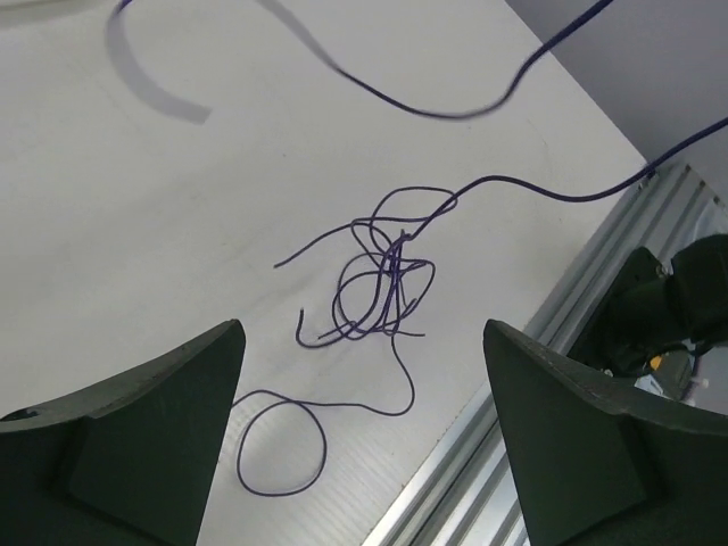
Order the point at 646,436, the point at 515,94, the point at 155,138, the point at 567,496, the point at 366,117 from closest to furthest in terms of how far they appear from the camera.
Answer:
the point at 646,436 → the point at 567,496 → the point at 155,138 → the point at 366,117 → the point at 515,94

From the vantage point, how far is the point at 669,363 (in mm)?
471

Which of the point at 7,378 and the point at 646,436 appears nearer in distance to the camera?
the point at 646,436

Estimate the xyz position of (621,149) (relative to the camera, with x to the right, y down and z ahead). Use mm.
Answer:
(334, -171, 580)

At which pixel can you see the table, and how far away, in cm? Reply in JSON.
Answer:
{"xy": [363, 346], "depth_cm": 35.2}

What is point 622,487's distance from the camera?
0.070m

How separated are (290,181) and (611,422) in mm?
338

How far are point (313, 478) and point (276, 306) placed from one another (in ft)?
0.408

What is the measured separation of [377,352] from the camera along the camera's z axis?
35.5 centimetres

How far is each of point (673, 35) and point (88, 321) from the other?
0.706 meters

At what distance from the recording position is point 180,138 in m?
0.352

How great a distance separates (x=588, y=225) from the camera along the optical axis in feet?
1.657

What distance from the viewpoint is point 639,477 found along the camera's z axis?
6.5cm

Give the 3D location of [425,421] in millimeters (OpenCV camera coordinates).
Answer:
(47, 112, 352)

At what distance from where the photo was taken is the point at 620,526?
0.072 m

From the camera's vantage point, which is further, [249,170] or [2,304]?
[249,170]

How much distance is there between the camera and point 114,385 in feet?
0.301

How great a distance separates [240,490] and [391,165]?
0.299 metres
